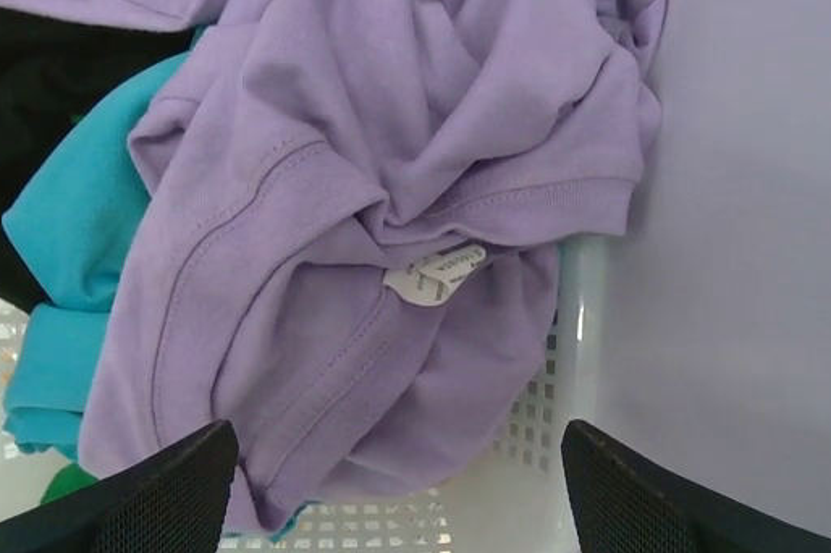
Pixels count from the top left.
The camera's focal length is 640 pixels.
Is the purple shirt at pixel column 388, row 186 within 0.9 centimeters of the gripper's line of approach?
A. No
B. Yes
A.
